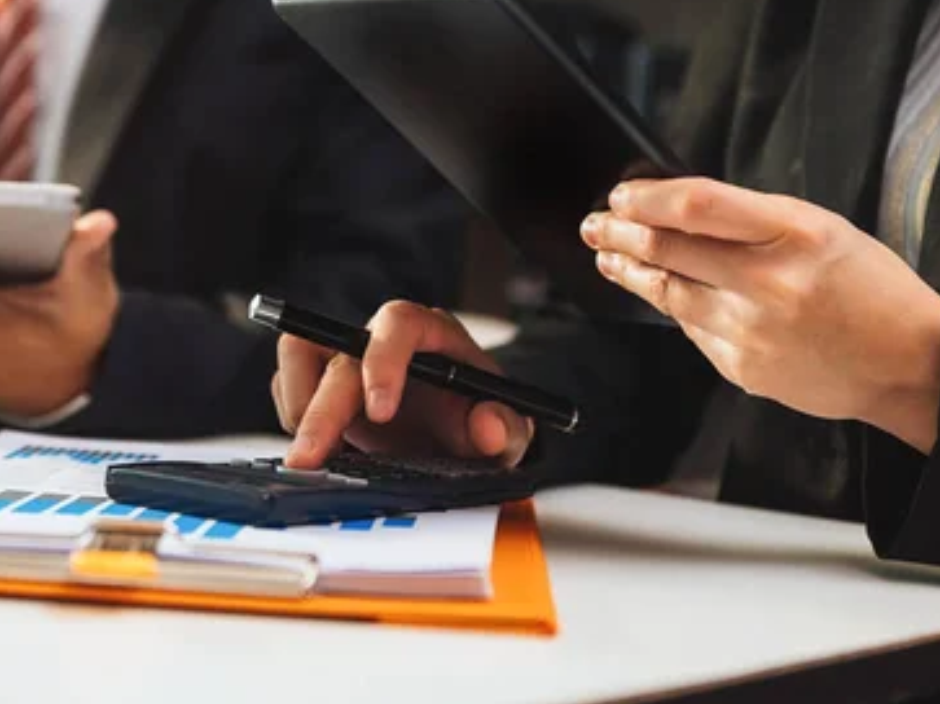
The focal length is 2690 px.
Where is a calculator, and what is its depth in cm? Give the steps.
Pixel: (319, 490)
Edges: (107, 490), (532, 485)
Span in the image = √((532 - 107)² + (490 - 485)²) = 425 px
Real span ≈ 13.2 cm
Depth = focal length · real span / span in the image = 2690 · 13.2 / 425 = 83.5 cm
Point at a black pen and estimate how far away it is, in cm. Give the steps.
Pixel: (420, 363)
Edges: (252, 306), (578, 420)
Span in the image = √((578 - 252)² + (420 - 306)²) = 345 px
Real span ≈ 11.9 cm
Depth = focal length · real span / span in the image = 2690 · 11.9 / 345 = 92.8 cm
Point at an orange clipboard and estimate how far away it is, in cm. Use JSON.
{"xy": [488, 617], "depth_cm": 75.6}
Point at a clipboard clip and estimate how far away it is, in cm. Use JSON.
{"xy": [120, 560], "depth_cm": 76.5}
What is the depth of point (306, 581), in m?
0.76
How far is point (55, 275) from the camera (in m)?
1.09
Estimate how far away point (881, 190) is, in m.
1.06
